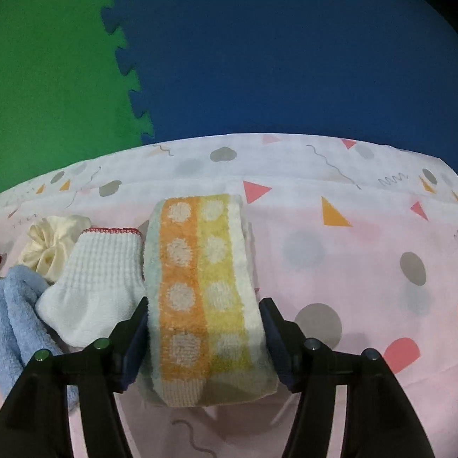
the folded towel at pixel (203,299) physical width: 52 mm
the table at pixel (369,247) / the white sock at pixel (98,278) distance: 192 mm
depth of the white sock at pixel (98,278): 119 mm
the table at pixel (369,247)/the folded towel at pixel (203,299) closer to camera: The folded towel
